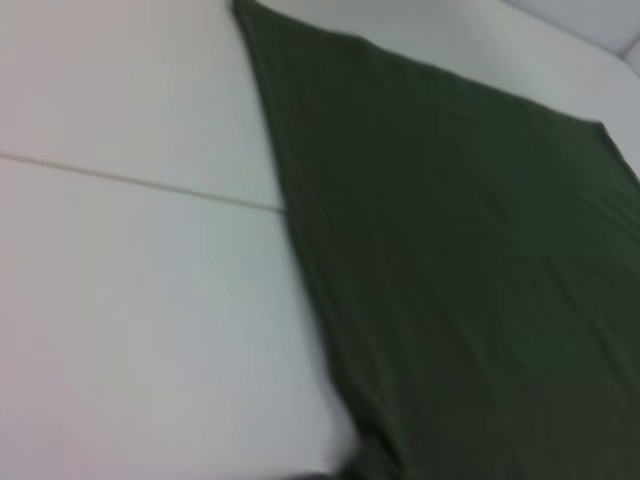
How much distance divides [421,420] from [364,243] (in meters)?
0.123

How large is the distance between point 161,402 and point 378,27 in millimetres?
510

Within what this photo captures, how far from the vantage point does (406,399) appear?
1.072 feet

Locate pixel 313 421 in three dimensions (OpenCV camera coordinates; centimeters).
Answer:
(0.0, 8.6, 29.5)

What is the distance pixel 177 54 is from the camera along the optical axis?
44.3cm

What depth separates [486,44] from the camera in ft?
2.561

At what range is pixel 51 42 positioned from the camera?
38.6 centimetres

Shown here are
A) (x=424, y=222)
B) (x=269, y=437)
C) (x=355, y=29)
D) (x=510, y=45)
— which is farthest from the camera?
(x=510, y=45)

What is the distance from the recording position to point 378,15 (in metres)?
0.676

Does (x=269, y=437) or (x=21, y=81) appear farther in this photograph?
(x=21, y=81)

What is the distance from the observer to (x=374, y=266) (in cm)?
38.9

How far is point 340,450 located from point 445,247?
19.6cm

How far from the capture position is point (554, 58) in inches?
34.28

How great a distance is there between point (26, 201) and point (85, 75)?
0.117m

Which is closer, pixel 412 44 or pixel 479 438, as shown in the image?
pixel 479 438

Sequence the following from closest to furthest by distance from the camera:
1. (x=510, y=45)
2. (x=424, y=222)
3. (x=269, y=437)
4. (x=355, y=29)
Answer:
(x=269, y=437) → (x=424, y=222) → (x=355, y=29) → (x=510, y=45)

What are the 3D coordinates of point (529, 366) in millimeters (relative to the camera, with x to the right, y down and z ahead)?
(140, 80, 398)

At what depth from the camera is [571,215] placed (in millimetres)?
569

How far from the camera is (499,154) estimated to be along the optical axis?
58.0cm

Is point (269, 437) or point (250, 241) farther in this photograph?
point (250, 241)

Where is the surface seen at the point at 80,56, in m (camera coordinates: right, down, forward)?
(-0.148, -0.119, 0.390)

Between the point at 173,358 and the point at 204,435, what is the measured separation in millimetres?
38

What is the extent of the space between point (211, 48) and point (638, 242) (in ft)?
1.446
